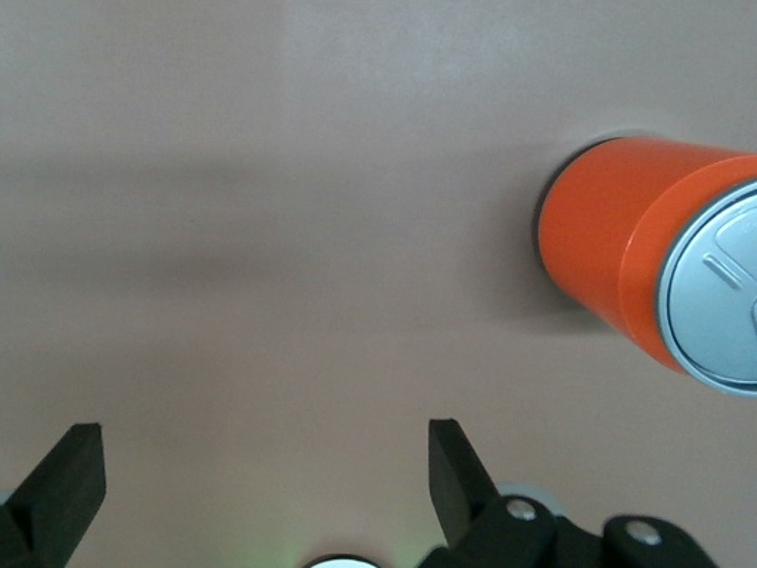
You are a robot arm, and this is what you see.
(1) In which direction and by how much should the end effector translate sideways to align with the orange can (metres)? Roughly is fine. Reply in plain English.
Solution: Should be 0.26 metres right.
(2) Tell me whether the jaws would still fall short of the orange can once pushed 0.56 metres along their axis. Write 1 for yes and 0 for no.
Solution: 0
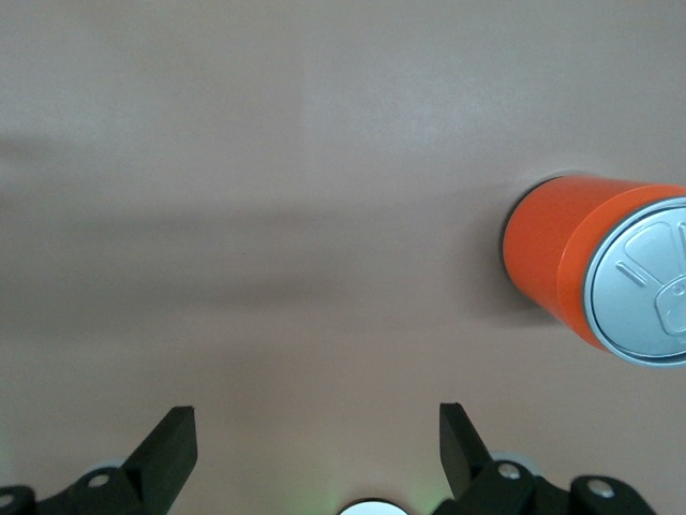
(3) In which direction and by how much should the end effector translate sideways to align with the orange can (metres)? Roughly is fine. Reply in plain English.
Solution: Should be 0.24 metres right.
(4) Tell me whether the jaws would still fall short of the orange can once pushed 0.5 metres along their axis. Write 1 for yes and 0 for no.
Solution: 0
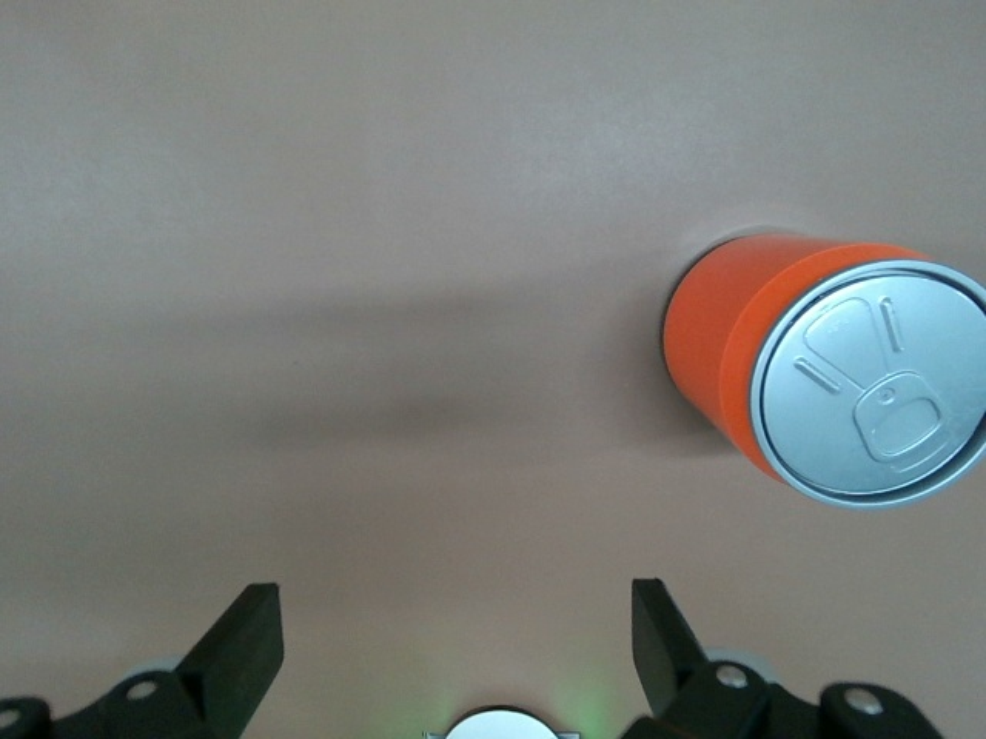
(5) In which direction and by how much should the end effector translate sideways to align with the orange can (metres)? Roughly is fine. Reply in plain English.
Solution: Should be 0.22 metres right.
(6) Tell me whether the jaws would still fall short of the orange can once pushed 0.13 metres along their axis. Write 1 for yes and 0 for no.
Solution: 1
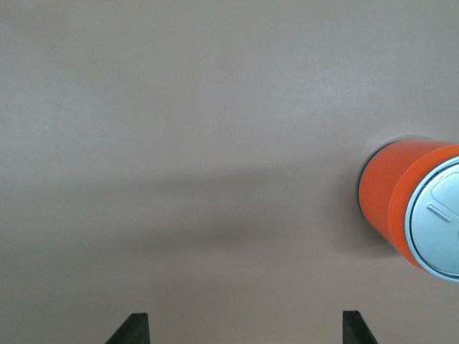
(7) In which direction and by how much should the end effector translate sideways to align with the orange can (metres)? Roughly is fine. Reply in plain English.
Solution: Should be 0.24 metres right.
(8) Tell me whether the jaws would still fall short of the orange can once pushed 0.1 metres along their axis. Write 1 for yes and 0 for no.
Solution: 1
